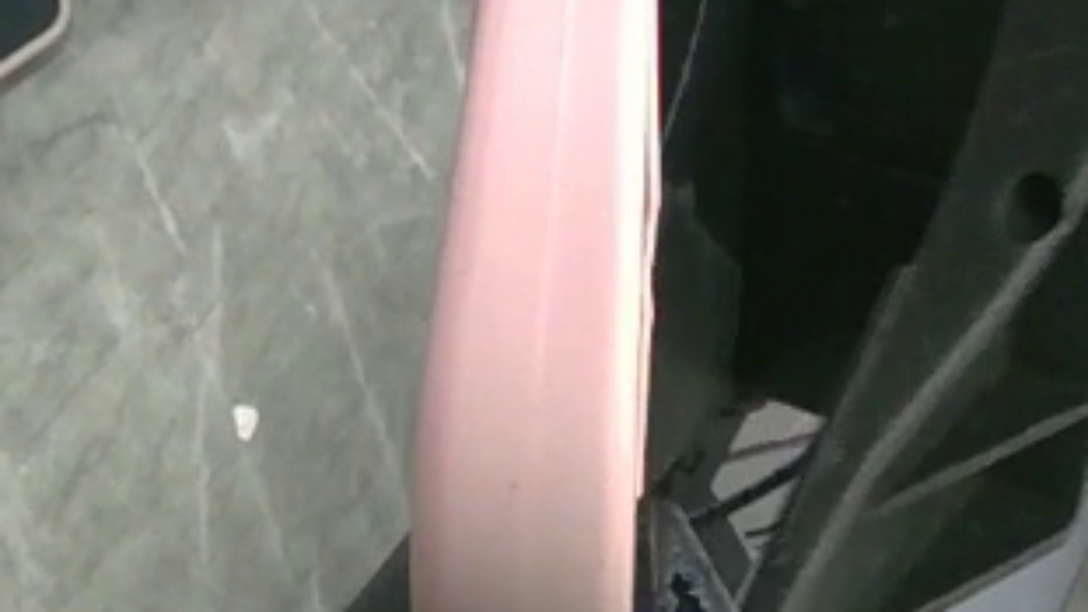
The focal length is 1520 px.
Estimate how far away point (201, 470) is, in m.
0.406
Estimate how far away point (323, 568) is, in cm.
43.4
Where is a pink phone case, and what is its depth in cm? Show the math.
Position in the image: (530, 459)
Endpoints: (416, 499), (636, 507)
Size in pixels = sqrt((636 - 416)**2 + (507 - 499)**2) = 220 px
Actual size ~ 1.1 cm
Depth = focal length * actual size / size in pixels = 1520 * 1.1 / 220 = 7.6 cm
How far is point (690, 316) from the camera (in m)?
0.225
